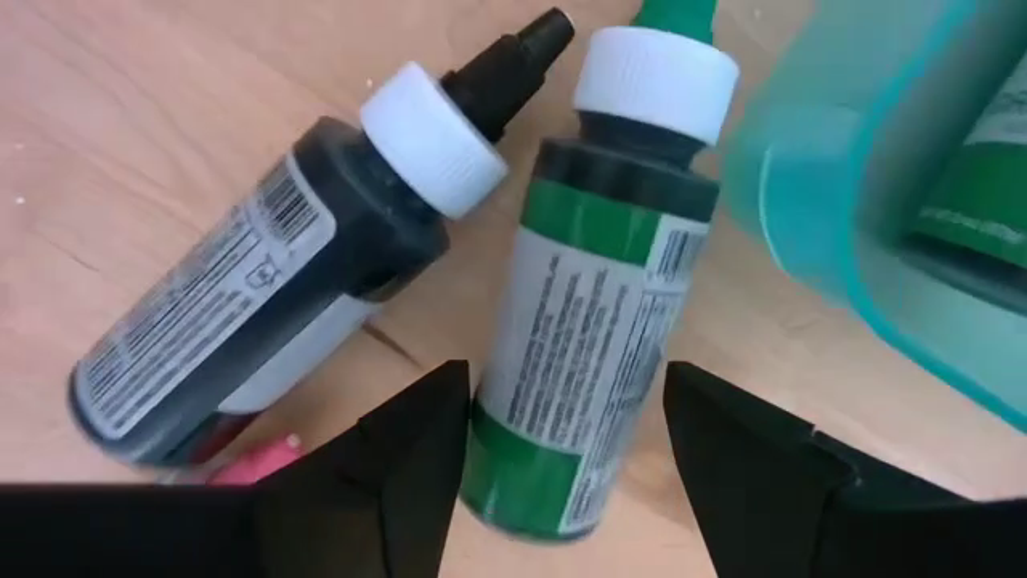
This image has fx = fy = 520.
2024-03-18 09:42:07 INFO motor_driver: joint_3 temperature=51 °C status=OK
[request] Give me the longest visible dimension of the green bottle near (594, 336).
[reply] At full length, the green bottle near (594, 336) measures close to 3.4 inches.
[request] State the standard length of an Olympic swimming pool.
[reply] 50 metres
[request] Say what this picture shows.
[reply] Two dark bottles with white caps lie between and beside a pair of black gripper fingers, with a translucent teal container holding another item at the right.
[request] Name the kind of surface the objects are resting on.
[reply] A light wood-look surface
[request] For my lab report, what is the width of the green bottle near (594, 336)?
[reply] A grasp on the green bottle near (594, 336) requires a jaw opening of about 1.2 inches.
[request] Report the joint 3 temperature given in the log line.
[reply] The joint 3 temperature is 51 °C.
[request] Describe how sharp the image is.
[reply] The image is somewhat soft and blurry, so the small print on the labels is hard to read.
